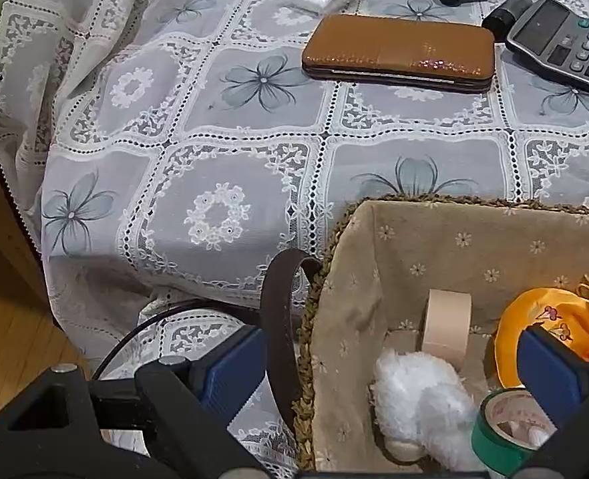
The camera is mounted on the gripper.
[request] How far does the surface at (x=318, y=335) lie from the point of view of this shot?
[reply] 22.0 centimetres.
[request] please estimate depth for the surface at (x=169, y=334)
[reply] 32.9 centimetres.
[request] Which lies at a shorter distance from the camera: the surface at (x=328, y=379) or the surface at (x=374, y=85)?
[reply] The surface at (x=328, y=379).
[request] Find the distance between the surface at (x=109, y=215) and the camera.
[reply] 33.7 centimetres.
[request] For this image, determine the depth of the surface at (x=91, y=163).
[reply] 37.1 centimetres.
